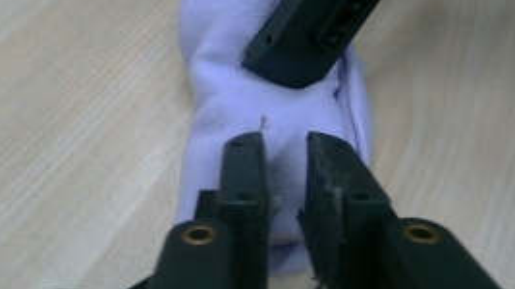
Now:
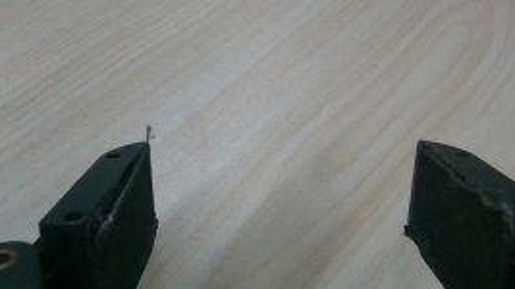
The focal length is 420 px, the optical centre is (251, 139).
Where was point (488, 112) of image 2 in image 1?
hidden
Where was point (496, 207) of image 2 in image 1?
on the gripper
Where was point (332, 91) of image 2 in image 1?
hidden
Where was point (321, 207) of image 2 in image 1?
out of view
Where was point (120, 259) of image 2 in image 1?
on the gripper
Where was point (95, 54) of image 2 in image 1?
out of view
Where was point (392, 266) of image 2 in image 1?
out of view
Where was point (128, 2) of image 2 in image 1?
out of view
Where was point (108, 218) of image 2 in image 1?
on the gripper
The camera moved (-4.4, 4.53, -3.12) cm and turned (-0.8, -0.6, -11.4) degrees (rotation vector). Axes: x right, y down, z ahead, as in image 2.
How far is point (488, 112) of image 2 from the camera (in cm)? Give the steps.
In image 1: hidden, so can't triangulate
Depth ≈ 15.8 cm
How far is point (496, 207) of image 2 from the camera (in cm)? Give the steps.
In image 1: it moves with the camera, so can't triangulate
Depth ≈ 6.7 cm
